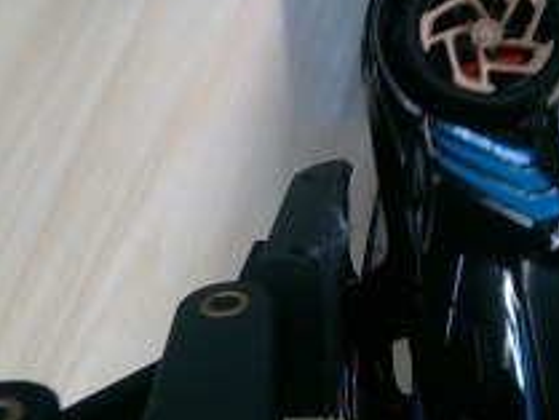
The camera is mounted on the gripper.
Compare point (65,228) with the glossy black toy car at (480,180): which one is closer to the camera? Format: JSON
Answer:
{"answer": "glossy black toy car at (480,180)"}
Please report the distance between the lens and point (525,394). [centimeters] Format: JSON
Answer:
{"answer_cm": 6.7}
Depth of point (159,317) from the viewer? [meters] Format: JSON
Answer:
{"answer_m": 0.155}
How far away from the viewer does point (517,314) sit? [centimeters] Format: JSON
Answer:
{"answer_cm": 6.9}
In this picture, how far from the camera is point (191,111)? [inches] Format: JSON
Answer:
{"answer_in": 6.6}
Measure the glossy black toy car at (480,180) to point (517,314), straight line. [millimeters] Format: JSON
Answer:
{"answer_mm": 18}
